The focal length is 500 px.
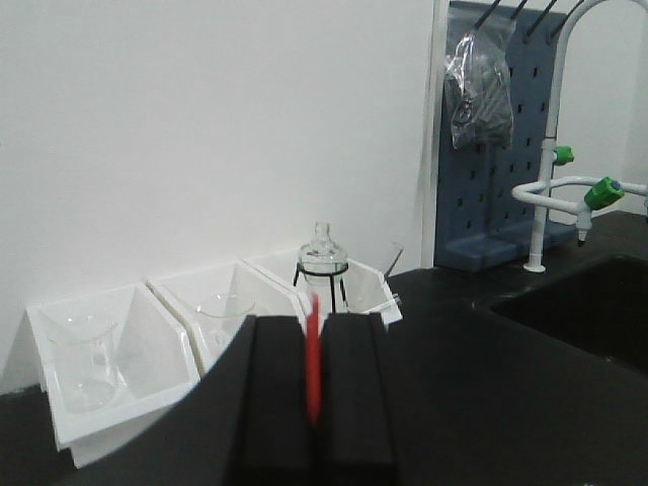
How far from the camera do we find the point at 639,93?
154.1cm

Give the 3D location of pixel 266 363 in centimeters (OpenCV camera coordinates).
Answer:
(-0.9, 2.8, 9.7)

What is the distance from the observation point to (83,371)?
648 mm

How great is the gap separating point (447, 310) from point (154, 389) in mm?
524

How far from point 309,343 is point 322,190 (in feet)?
2.666

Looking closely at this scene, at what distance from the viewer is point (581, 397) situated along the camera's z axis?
657mm

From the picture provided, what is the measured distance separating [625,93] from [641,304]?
29.43 inches

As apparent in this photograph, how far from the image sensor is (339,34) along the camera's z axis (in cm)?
85.5

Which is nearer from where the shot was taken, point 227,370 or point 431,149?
point 227,370

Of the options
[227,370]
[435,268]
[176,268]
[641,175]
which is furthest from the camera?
[641,175]

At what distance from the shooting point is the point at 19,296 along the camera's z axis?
0.662 m

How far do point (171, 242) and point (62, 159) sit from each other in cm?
19.3

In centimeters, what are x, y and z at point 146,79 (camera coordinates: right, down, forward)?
(-22.9, -19.4, 69.2)

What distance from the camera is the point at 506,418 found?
61.5 centimetres

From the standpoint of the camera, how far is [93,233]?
0.698m

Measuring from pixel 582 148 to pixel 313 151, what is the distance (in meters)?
0.949

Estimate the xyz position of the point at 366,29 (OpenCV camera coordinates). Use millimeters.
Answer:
(94, -336, 884)

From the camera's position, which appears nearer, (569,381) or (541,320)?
(569,381)

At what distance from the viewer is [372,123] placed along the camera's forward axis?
942 mm

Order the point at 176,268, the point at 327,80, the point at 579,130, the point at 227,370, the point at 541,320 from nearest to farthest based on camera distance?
the point at 227,370 → the point at 176,268 → the point at 327,80 → the point at 541,320 → the point at 579,130

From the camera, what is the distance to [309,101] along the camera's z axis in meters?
0.852

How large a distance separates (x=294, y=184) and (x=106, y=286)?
0.341 meters

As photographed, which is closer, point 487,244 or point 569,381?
point 569,381
